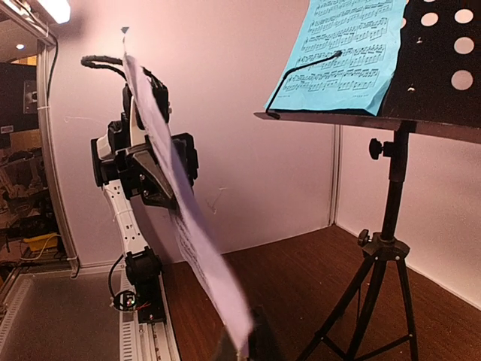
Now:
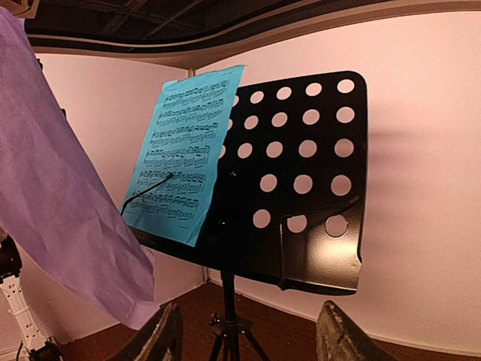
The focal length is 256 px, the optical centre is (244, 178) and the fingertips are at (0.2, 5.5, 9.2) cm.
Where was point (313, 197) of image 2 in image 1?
out of view
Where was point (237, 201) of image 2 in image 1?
[428, 65]
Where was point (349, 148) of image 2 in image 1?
out of view
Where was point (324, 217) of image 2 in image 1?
out of view
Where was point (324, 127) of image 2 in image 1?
out of view
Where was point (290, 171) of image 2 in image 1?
out of view
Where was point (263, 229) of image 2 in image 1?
[465, 90]
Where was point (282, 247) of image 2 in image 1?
out of view
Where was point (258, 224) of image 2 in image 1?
[459, 86]
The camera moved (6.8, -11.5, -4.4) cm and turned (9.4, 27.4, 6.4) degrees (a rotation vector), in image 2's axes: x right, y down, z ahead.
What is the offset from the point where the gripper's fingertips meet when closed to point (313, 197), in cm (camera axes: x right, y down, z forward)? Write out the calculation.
In image 1: out of view, so can't triangulate
Depth by eye ≈ 26.1 cm
Right of the camera ≈ 7.2 cm
Down from the camera ≈ 2.0 cm
Offset = (right, down, depth) - fingertips = (7.2, 2.0, 26.1) - (0.2, 5.5, 9.2) = (7.0, -3.5, 16.9) cm
Between the fingers? no
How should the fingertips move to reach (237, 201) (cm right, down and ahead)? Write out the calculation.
In image 1: (428, 65)
Lens distortion: too large to triangulate
Depth by eye ≈ 30.9 cm
Right of the camera = (x - centre x) × depth / focal length = (237 - 244) × 30.9 / 256 = -0.8 cm
Down from the camera = (y - centre y) × depth / focal length = (201 - 178) × 30.9 / 256 = 2.8 cm
Offset = (right, down, depth) - fingertips = (-0.8, 2.8, 30.9) - (0.2, 5.5, 9.2) = (-1.0, -2.7, 21.7) cm
Between the fingers? no
